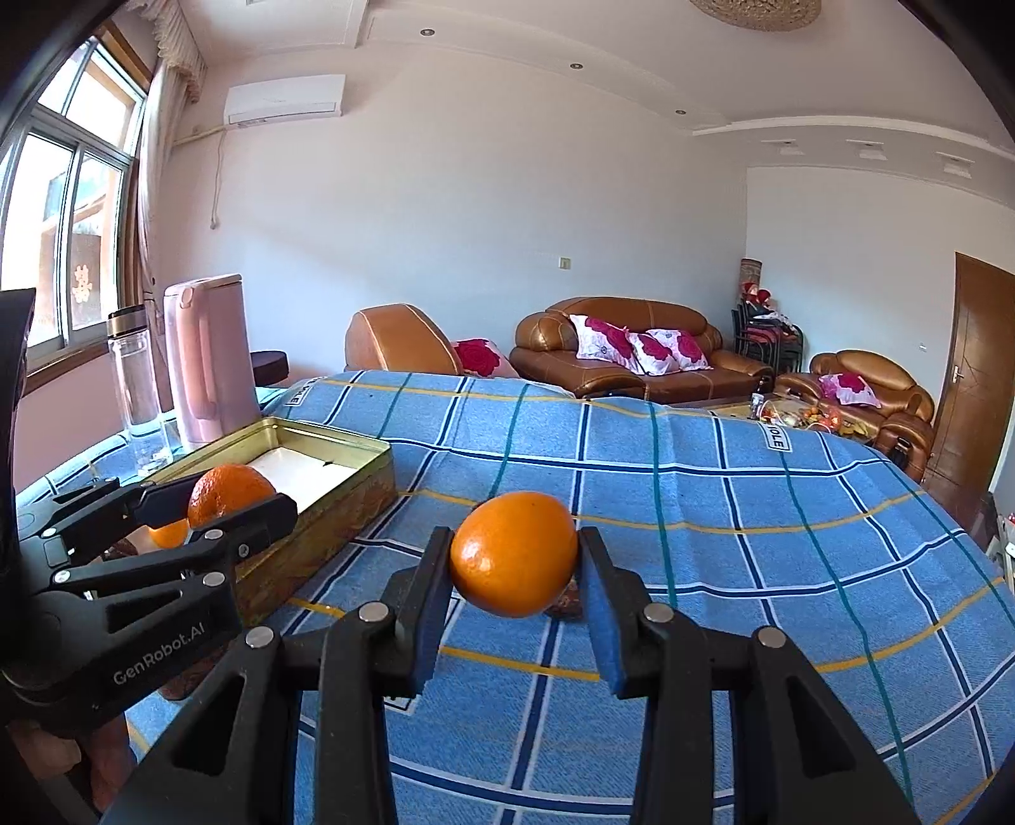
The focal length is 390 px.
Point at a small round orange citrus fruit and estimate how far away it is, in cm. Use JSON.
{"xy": [516, 545], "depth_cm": 9.9}
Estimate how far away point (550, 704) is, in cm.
16.8
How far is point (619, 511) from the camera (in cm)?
33.8
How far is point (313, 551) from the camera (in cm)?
24.5
